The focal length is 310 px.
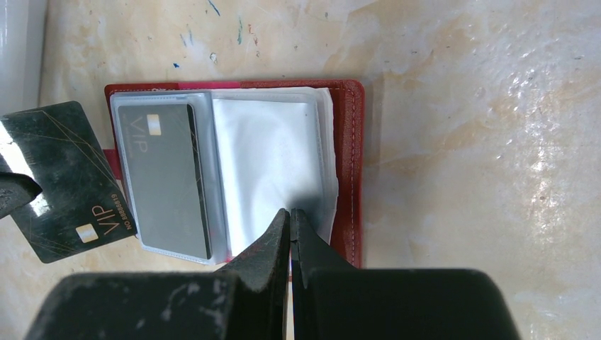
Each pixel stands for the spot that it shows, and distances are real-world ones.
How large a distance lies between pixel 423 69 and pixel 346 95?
3.1 cm

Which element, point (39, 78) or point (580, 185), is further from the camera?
point (39, 78)

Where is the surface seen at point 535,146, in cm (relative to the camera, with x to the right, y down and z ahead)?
(8.3, -0.9, 10.7)

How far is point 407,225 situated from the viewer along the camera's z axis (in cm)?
13.4

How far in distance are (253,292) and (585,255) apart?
5.05 inches

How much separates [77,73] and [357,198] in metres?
0.20

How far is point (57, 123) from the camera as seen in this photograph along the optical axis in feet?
0.53

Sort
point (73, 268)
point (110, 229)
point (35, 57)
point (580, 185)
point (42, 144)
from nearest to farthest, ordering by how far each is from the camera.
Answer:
point (580, 185) < point (42, 144) < point (110, 229) < point (35, 57) < point (73, 268)

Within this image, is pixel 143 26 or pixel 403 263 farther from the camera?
pixel 143 26

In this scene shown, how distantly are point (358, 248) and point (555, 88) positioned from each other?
0.317 ft

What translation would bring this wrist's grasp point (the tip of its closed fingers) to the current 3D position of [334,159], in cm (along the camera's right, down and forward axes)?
(1.8, -2.6, -1.5)

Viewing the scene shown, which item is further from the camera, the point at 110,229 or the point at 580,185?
the point at 110,229

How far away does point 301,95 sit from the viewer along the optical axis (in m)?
0.12

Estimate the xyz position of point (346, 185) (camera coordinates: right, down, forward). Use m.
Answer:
(0.020, 0.006, 0.137)

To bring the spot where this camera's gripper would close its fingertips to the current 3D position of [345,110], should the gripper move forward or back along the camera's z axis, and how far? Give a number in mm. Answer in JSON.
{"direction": "back", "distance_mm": 21}

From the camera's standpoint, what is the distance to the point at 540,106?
0.10 m

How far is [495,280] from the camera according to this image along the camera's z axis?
0.409ft

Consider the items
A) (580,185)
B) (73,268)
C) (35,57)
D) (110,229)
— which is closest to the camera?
(580,185)

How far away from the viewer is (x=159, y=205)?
17.3 centimetres

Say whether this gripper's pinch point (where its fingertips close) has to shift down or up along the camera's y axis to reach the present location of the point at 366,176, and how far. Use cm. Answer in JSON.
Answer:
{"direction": "up", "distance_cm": 1.8}

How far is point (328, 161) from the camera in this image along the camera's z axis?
133 mm

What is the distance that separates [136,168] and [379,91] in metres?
0.14

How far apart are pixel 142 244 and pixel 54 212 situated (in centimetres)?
5.1

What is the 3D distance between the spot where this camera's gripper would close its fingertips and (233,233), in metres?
0.04

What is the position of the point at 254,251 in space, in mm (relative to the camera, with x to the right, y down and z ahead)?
(-14, 24, 92)

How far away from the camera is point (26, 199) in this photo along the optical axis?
0.521 feet

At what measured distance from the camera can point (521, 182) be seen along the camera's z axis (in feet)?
0.36
